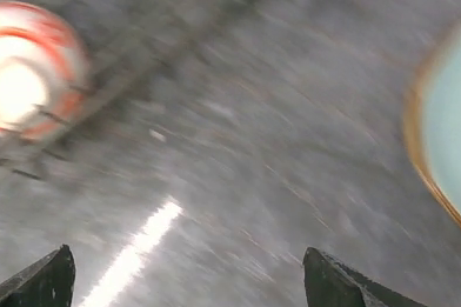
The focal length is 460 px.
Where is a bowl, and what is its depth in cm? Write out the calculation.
Location: (14, 62)
Opposite edges: (7, 132), (23, 2)
Apparent span = √((23 - 7)² + (132 - 2)²) = 131 px
Actual span ≈ 10.0 cm
Distance = focal length · actual span / apparent span = 460 · 10.0 / 131 = 35.1 cm
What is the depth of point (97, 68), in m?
0.422
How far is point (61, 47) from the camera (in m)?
0.353
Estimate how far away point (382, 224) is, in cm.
33.6
